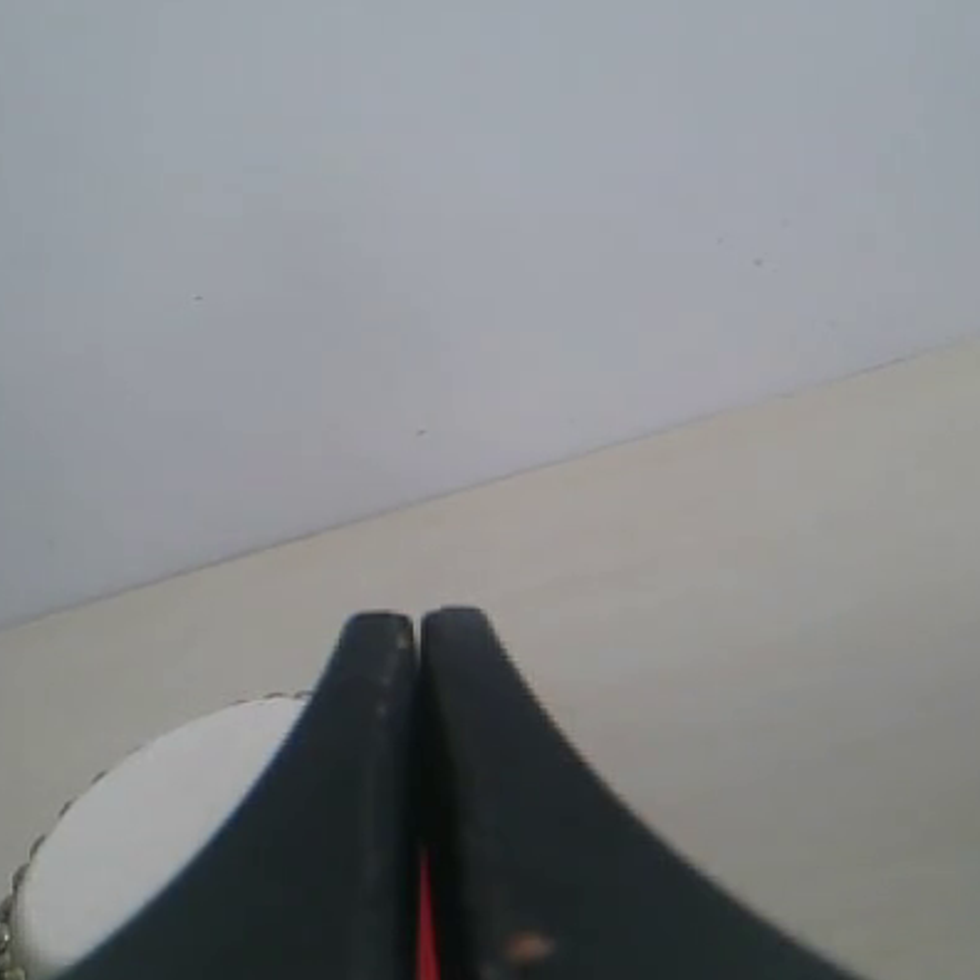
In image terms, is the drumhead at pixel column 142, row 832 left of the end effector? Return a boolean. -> true
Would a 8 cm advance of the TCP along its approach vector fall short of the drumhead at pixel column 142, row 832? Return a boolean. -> true
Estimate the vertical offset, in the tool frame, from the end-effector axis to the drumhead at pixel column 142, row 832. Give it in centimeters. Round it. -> down by 16
